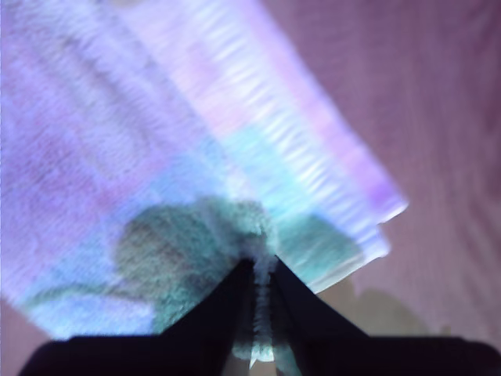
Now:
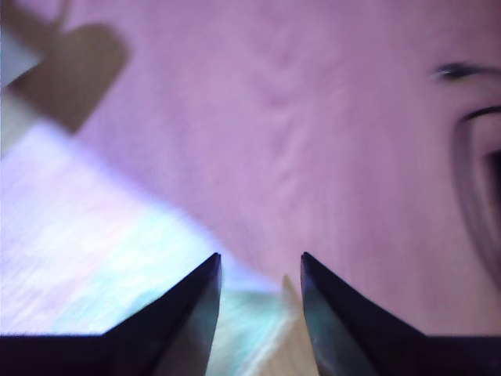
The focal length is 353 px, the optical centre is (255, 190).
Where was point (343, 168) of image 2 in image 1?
out of view
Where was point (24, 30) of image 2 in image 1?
out of view
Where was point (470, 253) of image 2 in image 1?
out of view
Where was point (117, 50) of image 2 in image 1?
out of view
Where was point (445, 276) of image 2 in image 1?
out of view
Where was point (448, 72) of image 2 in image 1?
out of view
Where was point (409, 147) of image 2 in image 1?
out of view
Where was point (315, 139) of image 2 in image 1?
out of view
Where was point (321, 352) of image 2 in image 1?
on the gripper
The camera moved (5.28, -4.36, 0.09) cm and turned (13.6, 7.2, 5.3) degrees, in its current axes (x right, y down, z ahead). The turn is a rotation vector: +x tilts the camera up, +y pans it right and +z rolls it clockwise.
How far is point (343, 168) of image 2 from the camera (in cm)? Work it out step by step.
Same point in image 1: out of view, so can't triangulate
Depth: about 22.2 cm
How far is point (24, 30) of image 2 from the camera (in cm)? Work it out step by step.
Same point in image 1: out of view, so can't triangulate
Depth: about 17.1 cm
